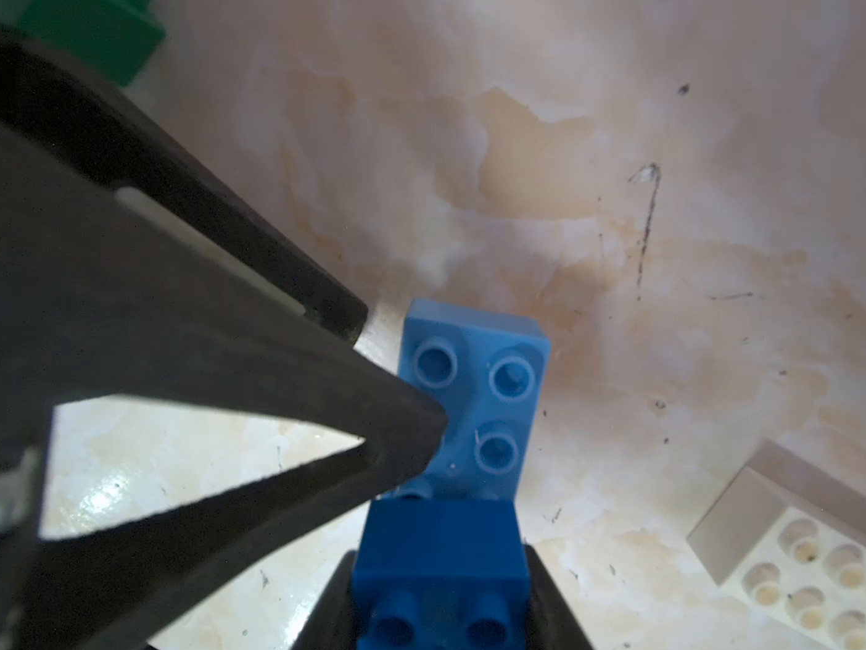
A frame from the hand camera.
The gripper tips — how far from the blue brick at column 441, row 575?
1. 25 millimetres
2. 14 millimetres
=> 1
